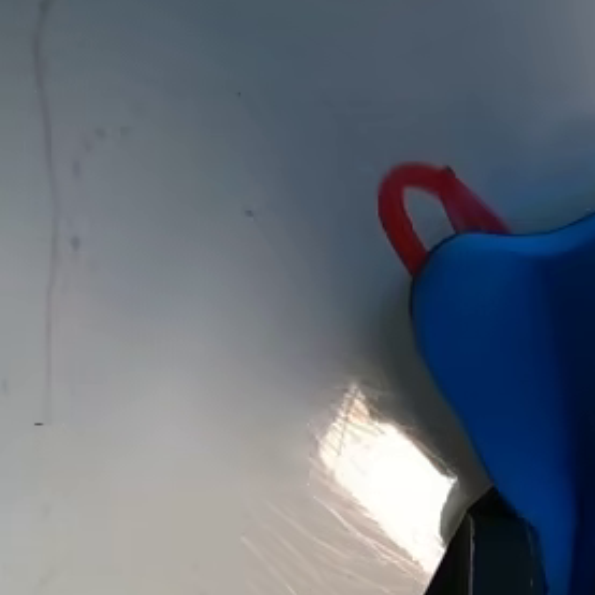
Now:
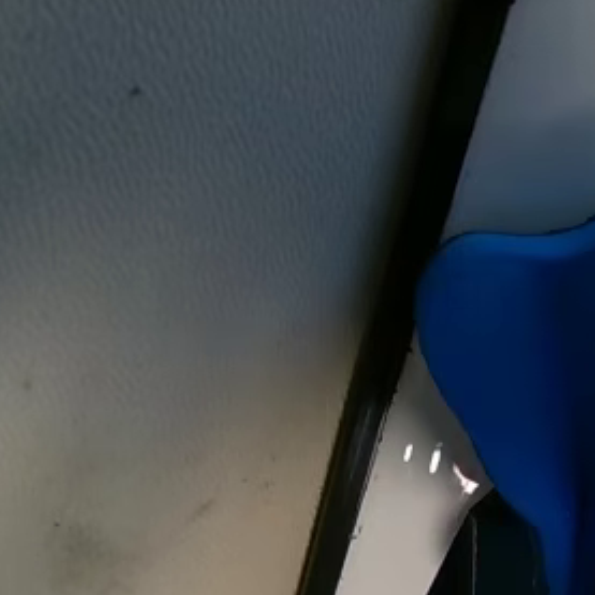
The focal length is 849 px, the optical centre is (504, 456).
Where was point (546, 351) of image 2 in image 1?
moved
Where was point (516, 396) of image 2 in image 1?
moved
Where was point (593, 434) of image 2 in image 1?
moved
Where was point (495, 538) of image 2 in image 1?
on the gripper
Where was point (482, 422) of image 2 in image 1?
on the gripper
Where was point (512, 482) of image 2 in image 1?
on the gripper
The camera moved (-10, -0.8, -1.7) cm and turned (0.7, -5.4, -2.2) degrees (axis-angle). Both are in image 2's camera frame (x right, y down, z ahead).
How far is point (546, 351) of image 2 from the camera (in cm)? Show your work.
Match in image 1: it moved, so can't triangulate
Depth ~ 10.1 cm
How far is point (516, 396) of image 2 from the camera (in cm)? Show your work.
Match in image 1: it moved, so can't triangulate
Depth ~ 10.2 cm
